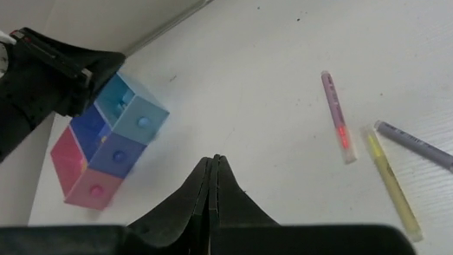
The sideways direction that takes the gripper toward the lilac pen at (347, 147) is right.
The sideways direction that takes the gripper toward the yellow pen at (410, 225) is right.
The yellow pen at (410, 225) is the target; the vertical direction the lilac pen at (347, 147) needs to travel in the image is down.
